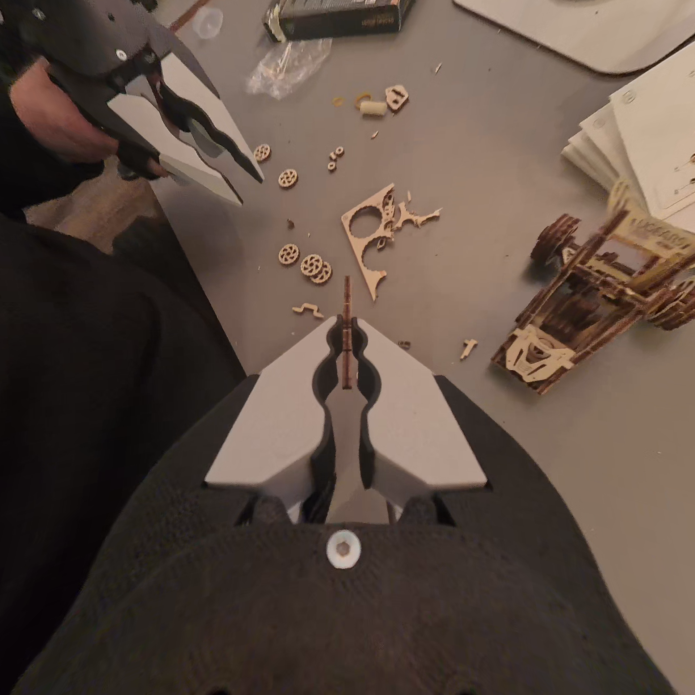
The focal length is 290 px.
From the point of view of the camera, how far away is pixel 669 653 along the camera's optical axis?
147 mm

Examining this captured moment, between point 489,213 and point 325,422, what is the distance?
237 millimetres

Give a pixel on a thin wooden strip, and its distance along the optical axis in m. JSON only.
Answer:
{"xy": [346, 331], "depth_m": 0.136}

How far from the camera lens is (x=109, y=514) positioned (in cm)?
16.6

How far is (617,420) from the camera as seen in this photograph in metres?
0.177

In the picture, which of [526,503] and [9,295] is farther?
[9,295]

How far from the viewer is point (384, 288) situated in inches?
9.70

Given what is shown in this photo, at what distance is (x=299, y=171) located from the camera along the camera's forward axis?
31.0cm

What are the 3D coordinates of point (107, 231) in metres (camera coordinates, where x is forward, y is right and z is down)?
(1.564, -1.287, -0.620)

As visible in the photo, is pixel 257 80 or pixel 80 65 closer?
pixel 80 65

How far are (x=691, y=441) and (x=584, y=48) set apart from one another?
12.38 inches

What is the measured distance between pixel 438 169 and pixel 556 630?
0.301 metres

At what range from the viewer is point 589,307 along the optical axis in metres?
0.159

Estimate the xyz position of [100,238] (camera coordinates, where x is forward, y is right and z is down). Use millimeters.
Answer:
(1567, -1325, -588)

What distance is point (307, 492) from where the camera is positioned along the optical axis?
0.072 m

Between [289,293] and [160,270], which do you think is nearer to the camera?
[289,293]

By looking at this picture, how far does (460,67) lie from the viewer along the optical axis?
11.13 inches

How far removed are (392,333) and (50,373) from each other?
21.7 centimetres
